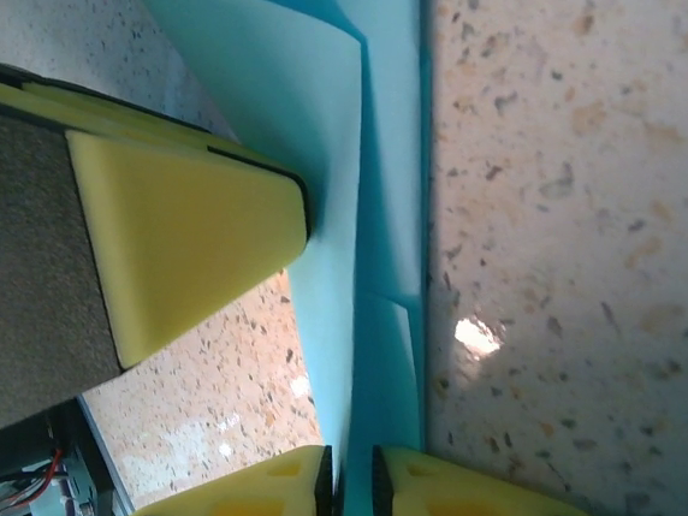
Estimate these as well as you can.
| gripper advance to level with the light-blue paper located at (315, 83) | 30 mm |
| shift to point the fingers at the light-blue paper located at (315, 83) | left 7 mm, up 68 mm |
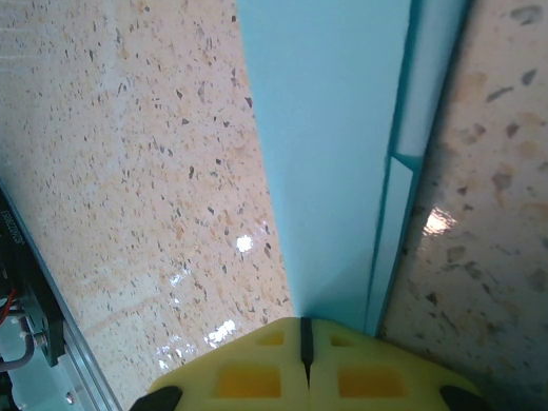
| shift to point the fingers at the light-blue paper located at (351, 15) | right 6 mm, up 68 mm |
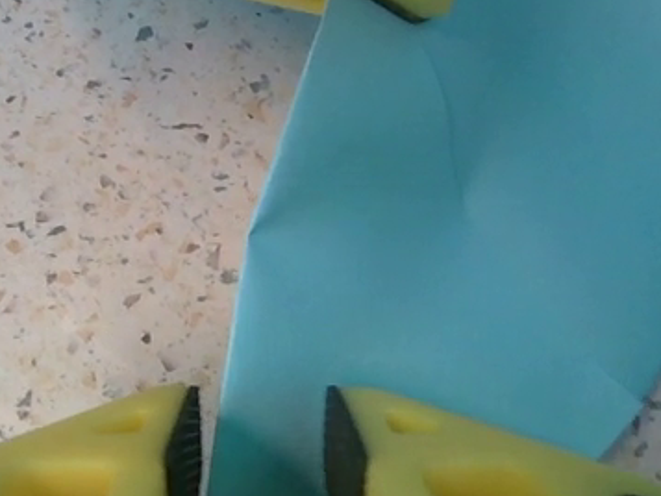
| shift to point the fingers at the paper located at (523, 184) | right 46 mm, up 11 mm |
